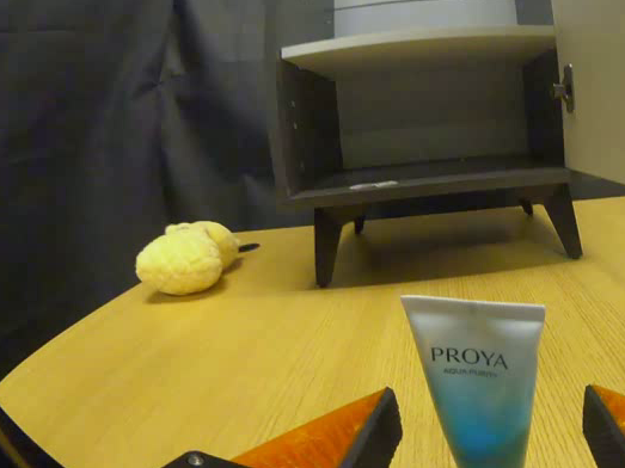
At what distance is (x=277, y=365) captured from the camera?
331 millimetres

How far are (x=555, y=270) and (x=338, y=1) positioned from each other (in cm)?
65.8

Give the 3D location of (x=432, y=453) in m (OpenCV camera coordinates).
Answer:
(0.053, 0.146, 0.188)

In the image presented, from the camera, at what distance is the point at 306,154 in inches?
20.03

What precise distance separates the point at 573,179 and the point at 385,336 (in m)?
0.278

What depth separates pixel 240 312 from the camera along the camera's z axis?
0.474 metres

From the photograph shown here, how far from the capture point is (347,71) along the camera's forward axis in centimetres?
53.5

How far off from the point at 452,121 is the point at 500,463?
61.1 centimetres

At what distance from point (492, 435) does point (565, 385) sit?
0.451ft

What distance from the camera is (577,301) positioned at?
1.001 ft

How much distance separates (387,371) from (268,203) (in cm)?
75.5

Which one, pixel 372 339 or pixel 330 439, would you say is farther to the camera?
pixel 372 339

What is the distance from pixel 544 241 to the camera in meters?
0.494

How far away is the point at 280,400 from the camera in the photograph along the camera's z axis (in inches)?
10.93

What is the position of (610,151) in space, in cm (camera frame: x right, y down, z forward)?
(24.8, -8.7, 25.8)

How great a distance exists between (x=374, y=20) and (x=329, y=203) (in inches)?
17.54

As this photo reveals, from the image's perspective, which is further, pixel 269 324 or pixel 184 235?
pixel 184 235

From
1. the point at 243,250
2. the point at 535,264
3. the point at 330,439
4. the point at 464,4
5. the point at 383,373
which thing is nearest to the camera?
the point at 330,439

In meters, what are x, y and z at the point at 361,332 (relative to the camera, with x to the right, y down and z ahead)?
(0.042, 0.106, 0.362)

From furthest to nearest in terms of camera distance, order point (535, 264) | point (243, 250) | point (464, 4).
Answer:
point (243, 250) → point (464, 4) → point (535, 264)

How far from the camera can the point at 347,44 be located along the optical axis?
398 mm

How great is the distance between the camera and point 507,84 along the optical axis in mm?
562

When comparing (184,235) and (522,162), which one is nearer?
(522,162)
